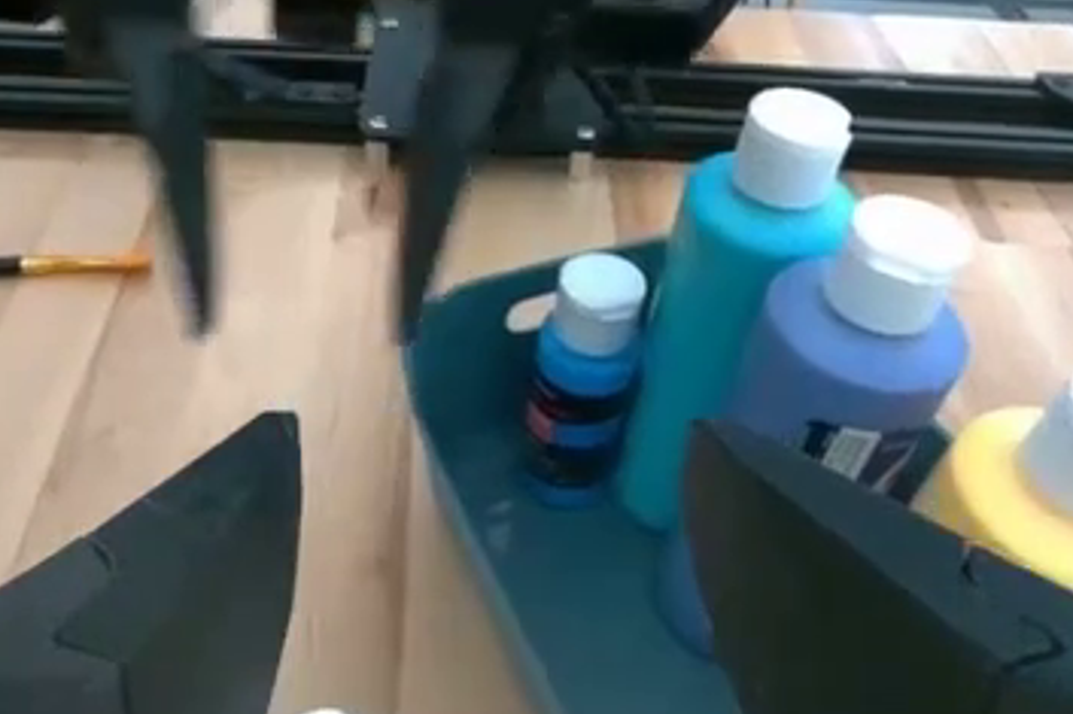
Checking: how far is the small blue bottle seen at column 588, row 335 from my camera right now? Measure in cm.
about 31.0 centimetres

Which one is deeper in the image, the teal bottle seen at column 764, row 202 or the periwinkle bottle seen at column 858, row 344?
the teal bottle

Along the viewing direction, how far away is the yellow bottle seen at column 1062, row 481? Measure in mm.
about 195 millimetres

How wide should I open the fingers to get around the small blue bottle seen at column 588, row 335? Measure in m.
about 0.032 metres

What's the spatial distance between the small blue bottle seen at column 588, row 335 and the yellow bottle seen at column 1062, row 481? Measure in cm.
about 14.1 centimetres

